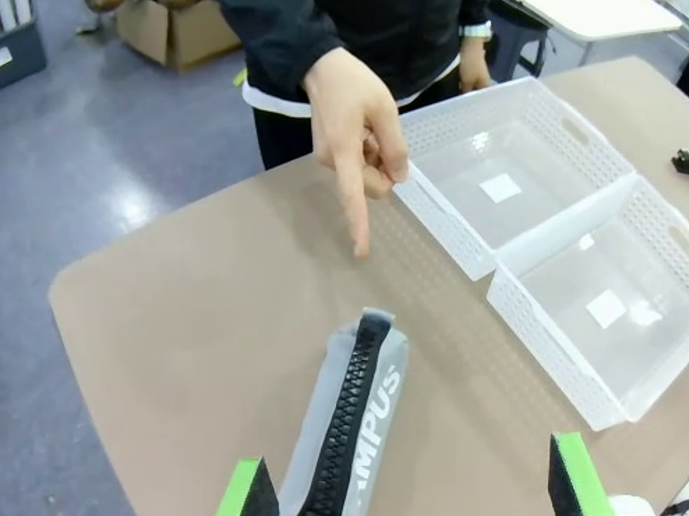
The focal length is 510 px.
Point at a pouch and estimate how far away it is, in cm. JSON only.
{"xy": [349, 439], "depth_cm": 36.6}
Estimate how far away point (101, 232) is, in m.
1.586
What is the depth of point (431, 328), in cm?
53.4
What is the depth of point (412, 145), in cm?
61.9
